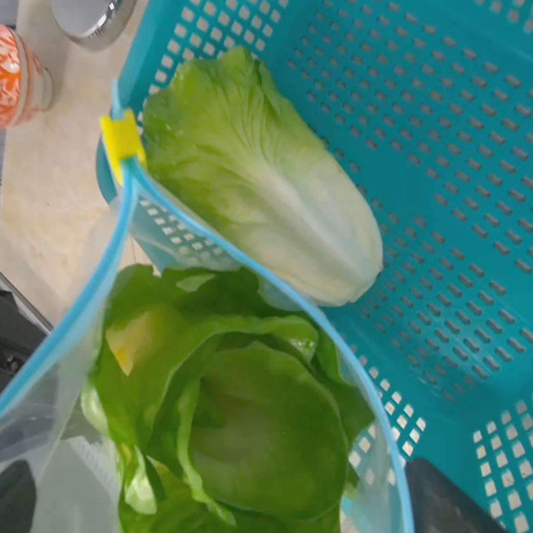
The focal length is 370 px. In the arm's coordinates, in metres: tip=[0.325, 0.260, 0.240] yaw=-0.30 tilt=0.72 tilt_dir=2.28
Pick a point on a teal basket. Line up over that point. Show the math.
Teal basket: at (515, 62)
Going straight down, the gripper lands at: (404, 300)
Offset right in the picture ≈ 0.053 m
Offset up in the picture ≈ 0.142 m
Picture right, in the arm's axes = (cos(yaw), sin(yaw)) = (cos(-0.30), sin(-0.30)) = (0.955, -0.296)
Picture up, in the arm's axes = (-sin(yaw), cos(yaw)) = (0.296, 0.955)
Move = offset right × picture right + offset up × picture up = 0.053 × (0.955, -0.296) + 0.142 × (0.296, 0.955) = (0.093, 0.120) m
Target = tip + move = (0.325, 0.260) + (0.093, 0.120) = (0.418, 0.380) m
Length of the move = √(0.093² + 0.120²) = 0.152 m
Lined up already (within 0.02 m)? 0.152 ≥ 0.02, so no
